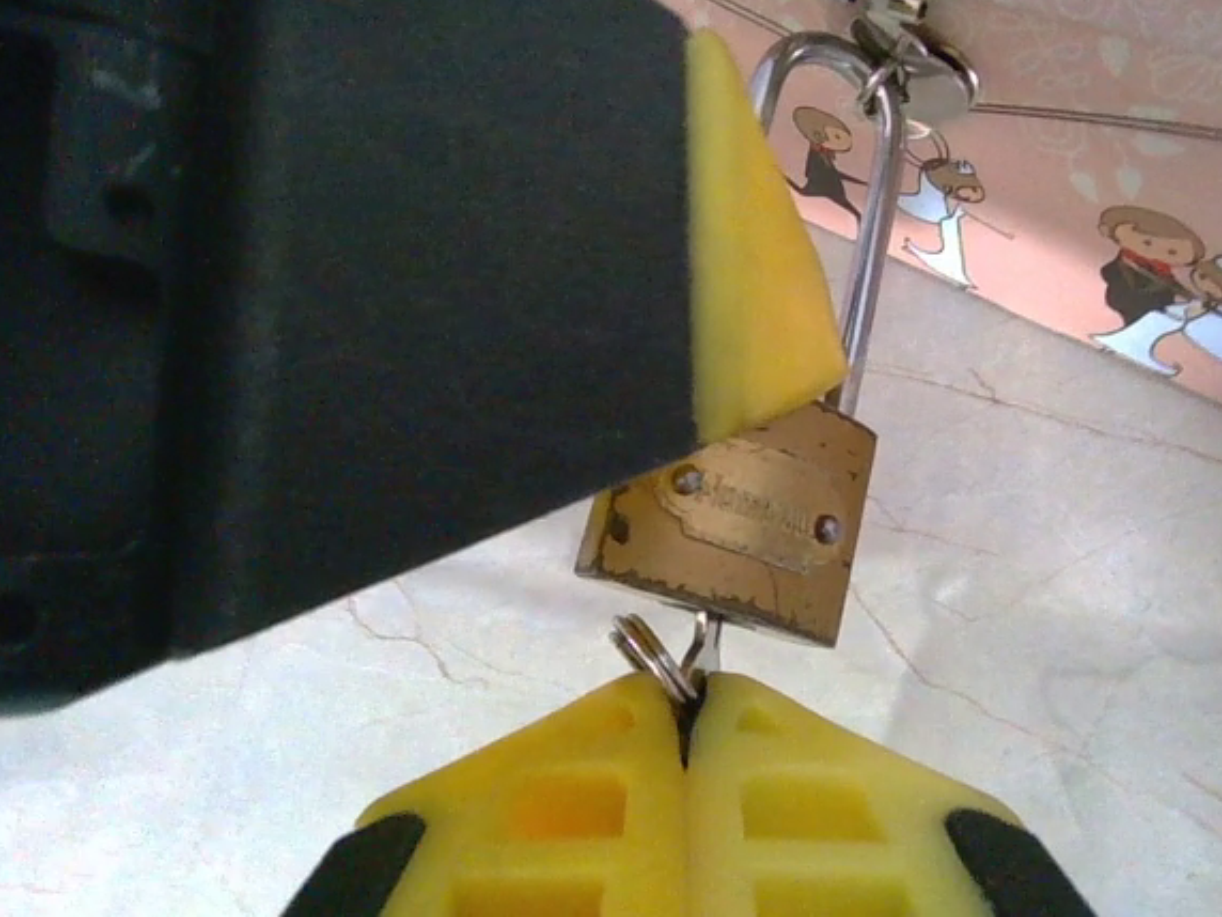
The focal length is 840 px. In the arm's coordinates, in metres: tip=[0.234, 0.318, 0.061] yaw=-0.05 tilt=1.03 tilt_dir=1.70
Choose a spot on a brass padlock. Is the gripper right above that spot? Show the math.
Brass padlock: pixel (733, 520)
Spot straight below the gripper: (682, 723)
Gap right in the picture ≈ 0.010 m
Gap up in the picture ≈ 0.017 m
Picture right, in the arm's axes = (cos(yaw), sin(yaw)) = (cos(-0.05), sin(-0.05)) = (0.999, -0.050)
Picture up, in the arm's axes = (-sin(yaw), cos(yaw)) = (0.050, 0.999)
Move = gap right × picture right + gap up × picture up = 0.010 × (0.999, -0.050) + 0.017 × (0.050, 0.999) = (0.011, 0.016) m
New position = tip + move = (0.234, 0.318) + (0.011, 0.016) = (0.245, 0.334) m
Distance to move = √(0.011² + 0.016²) = 0.019 m
Lined up (within 0.02 m)? 0.019 < 0.02, so yes
